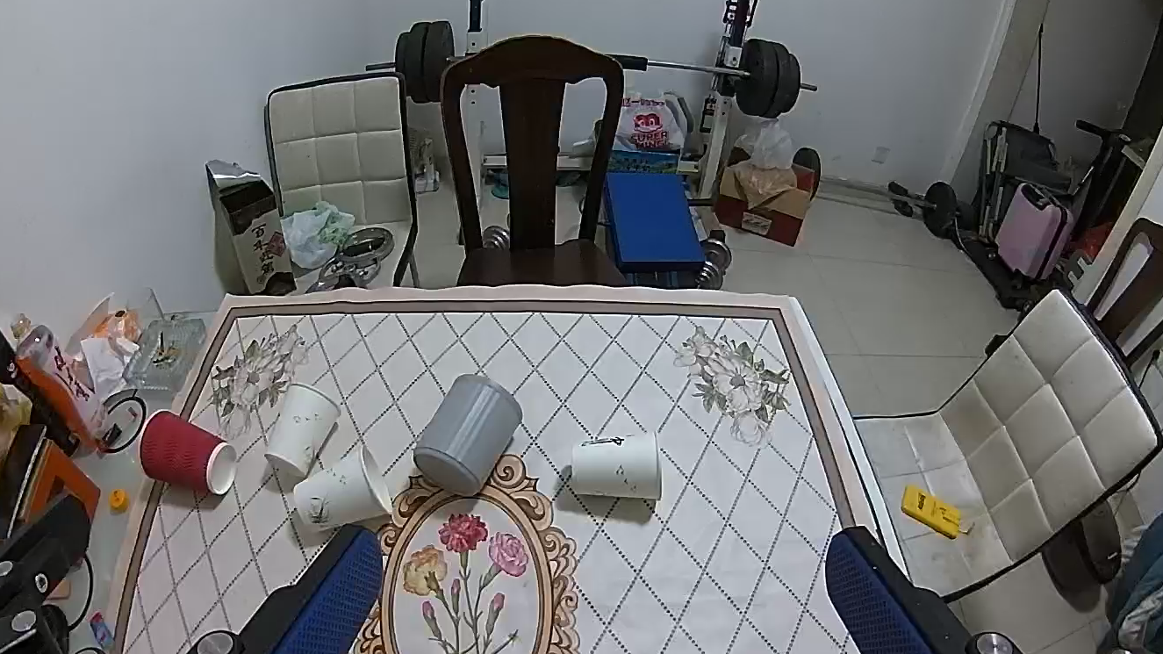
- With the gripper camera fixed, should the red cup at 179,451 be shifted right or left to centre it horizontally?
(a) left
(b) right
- (b)
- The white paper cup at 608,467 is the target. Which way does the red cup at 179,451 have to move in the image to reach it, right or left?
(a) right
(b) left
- (a)
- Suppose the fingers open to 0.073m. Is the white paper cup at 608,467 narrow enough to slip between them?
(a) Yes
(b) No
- (a)
